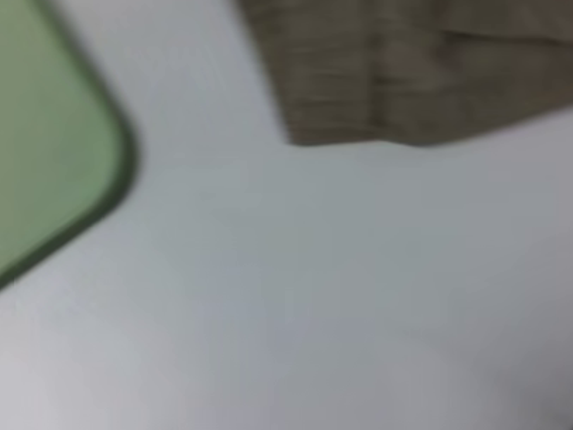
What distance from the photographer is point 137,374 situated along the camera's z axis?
15.52 inches

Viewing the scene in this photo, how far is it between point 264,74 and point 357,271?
10.4cm

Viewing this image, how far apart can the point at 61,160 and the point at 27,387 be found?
107 mm

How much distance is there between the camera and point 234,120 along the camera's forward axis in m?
0.411

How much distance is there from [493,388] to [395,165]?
0.109 meters

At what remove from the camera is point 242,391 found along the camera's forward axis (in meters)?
0.389

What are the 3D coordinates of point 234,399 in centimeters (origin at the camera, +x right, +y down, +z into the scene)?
(-2.3, 8.3, 38.8)

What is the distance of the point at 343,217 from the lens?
39.8cm

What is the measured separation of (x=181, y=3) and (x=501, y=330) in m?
0.219

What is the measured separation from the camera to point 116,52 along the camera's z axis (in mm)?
423

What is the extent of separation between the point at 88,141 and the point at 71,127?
0.45 inches

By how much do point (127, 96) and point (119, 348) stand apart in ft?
0.398

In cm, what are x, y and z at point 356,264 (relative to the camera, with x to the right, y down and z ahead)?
(3.2, 2.3, 39.4)

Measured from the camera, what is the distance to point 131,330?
1.305 feet

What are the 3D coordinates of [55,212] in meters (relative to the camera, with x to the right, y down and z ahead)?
(-0.109, -0.001, 0.405)

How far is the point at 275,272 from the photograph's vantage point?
39.6 centimetres

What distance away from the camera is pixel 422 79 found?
0.394m

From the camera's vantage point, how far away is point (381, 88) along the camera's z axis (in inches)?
15.60
